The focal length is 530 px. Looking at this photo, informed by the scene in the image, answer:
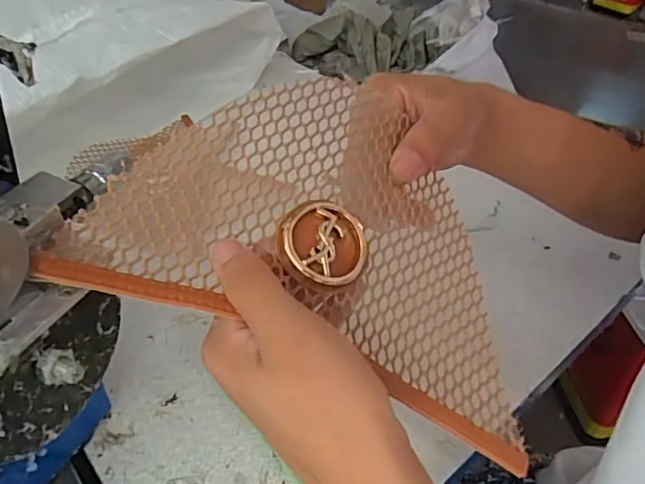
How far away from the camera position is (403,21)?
1542 mm

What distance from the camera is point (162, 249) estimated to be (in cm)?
23.0

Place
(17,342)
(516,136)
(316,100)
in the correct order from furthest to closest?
(516,136) > (316,100) > (17,342)

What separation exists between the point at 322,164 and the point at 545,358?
0.915 feet

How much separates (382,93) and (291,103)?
2.20 inches

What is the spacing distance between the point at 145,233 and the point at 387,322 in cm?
12.2

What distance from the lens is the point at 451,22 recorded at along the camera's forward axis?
1.472 m

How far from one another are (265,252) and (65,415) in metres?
0.111

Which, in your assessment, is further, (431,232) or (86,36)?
(86,36)

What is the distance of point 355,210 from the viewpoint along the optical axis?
0.270 meters

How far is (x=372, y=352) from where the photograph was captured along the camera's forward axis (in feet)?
0.811

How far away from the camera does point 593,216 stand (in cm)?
42.8

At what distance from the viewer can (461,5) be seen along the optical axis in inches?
57.86

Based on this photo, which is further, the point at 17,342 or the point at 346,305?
the point at 346,305

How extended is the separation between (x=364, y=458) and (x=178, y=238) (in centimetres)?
12.2

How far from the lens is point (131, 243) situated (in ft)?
0.740

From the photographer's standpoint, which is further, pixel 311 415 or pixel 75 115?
pixel 75 115

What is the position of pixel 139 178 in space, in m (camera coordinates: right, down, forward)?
(-0.086, -0.029, 0.241)

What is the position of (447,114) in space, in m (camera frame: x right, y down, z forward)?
(0.070, -0.072, 0.302)

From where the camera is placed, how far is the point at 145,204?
0.237 m

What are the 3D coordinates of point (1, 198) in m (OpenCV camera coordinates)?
(-0.154, -0.021, 0.243)

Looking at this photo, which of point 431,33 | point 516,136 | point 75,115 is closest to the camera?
point 516,136

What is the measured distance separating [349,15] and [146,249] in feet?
5.012
